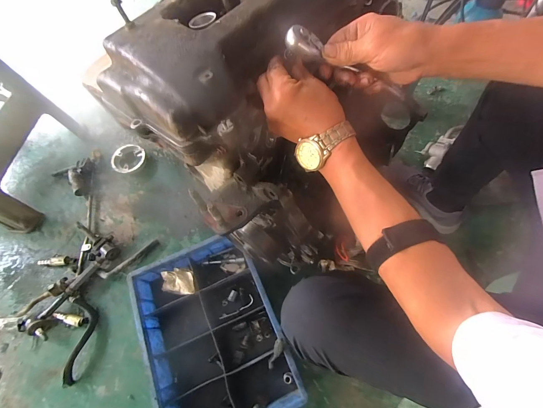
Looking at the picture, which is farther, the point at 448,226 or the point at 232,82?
the point at 448,226

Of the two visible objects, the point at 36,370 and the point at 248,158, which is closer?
the point at 248,158

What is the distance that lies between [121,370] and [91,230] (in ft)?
1.386

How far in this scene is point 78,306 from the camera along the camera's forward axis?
0.745m

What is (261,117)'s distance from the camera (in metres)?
0.315

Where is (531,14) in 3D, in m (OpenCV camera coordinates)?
(0.874, -0.636, 0.898)

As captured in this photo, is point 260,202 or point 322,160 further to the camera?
point 260,202

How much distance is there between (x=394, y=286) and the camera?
25.2 cm

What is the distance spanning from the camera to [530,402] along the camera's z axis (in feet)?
0.514

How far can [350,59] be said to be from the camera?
11.91 inches

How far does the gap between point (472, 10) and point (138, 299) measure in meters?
1.337

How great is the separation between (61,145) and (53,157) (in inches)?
2.31

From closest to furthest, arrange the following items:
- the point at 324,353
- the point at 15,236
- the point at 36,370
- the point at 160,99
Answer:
the point at 160,99
the point at 324,353
the point at 36,370
the point at 15,236

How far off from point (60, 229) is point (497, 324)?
42.25 inches

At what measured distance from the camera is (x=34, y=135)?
40.37 inches

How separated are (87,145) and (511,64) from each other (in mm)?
1173

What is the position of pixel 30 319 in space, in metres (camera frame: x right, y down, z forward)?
(-0.649, 0.311, 0.723)

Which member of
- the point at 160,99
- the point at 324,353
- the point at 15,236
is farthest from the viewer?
the point at 15,236

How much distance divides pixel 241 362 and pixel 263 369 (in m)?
0.075

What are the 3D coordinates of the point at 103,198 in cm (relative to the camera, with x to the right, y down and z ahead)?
(-57.0, -1.8, 91.0)

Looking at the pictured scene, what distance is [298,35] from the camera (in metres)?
0.294

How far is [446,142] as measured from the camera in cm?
82.8

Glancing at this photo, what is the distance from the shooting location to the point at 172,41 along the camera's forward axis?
0.294 m
